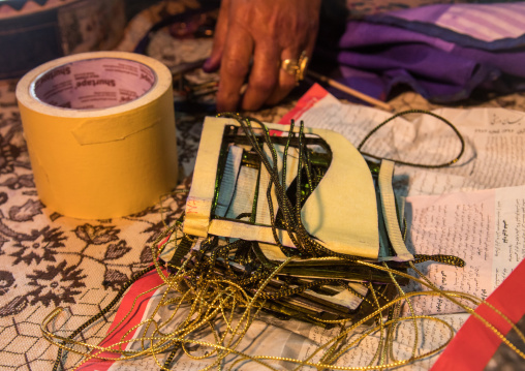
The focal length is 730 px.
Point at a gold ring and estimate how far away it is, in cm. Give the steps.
Pixel: (296, 66)
Opposite edges: (287, 72), (307, 57)
Span in pixels = √((307 - 287)² + (72 - 57)²) = 25 px
Physical span ≈ 1.8 cm
Depth = focal length × physical span / span in pixels = 730 × 1.8 / 25 = 52.6 cm
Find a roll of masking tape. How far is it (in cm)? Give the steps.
Pixel: (99, 132)
Opposite edges: (81, 54), (120, 215)
Span in pixels = √((120 - 81)² + (215 - 54)²) = 166 px
Physical span ≈ 9.7 cm
Depth = focal length × physical span / span in pixels = 730 × 9.7 / 166 = 42.7 cm
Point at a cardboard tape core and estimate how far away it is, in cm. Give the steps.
Pixel: (93, 84)
Opposite edges: (30, 90), (156, 78)
Span in pixels = √((156 - 30)² + (90 - 78)²) = 127 px
Physical span ≈ 8.0 cm
Depth = focal length × physical span / span in pixels = 730 × 8.0 / 127 = 46.0 cm
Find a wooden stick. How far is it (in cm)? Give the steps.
Pixel: (350, 91)
Opposite edges: (307, 71), (393, 110)
Span in pixels = √((393 - 307)² + (110 - 71)²) = 94 px
Physical span ≈ 7.2 cm
Depth = focal length × physical span / span in pixels = 730 × 7.2 / 94 = 55.9 cm
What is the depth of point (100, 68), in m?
0.458
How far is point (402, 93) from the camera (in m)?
0.571
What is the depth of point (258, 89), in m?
0.521
